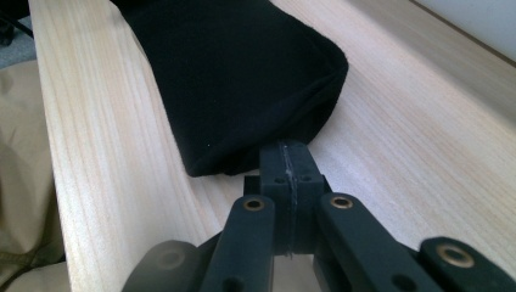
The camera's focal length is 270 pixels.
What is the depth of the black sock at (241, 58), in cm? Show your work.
Real span: about 8.4 cm
Edge pixels: (161, 94), (312, 28)
Apparent span = sqrt((312 - 161)^2 + (94 - 28)^2) = 165 px
Depth = focal length * real span / apparent span = 270 * 8.4 / 165 = 13.7 cm
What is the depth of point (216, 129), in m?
0.113
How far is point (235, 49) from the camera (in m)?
0.142
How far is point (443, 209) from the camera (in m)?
0.100
